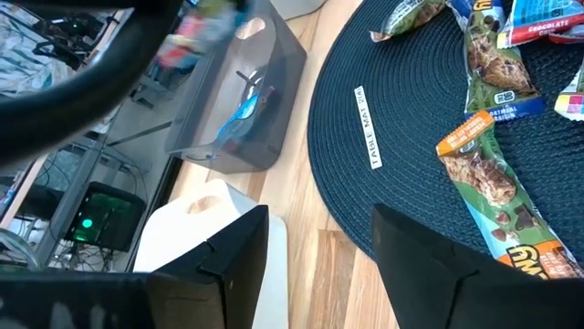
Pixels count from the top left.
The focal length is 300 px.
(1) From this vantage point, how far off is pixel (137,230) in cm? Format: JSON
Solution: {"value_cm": 264}
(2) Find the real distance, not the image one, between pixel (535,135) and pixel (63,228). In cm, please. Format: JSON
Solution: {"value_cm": 309}
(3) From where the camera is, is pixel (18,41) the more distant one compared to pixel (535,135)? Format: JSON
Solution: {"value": true}
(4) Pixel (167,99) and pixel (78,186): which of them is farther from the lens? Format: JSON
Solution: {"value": "pixel (167,99)"}
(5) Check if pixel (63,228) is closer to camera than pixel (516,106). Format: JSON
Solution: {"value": false}
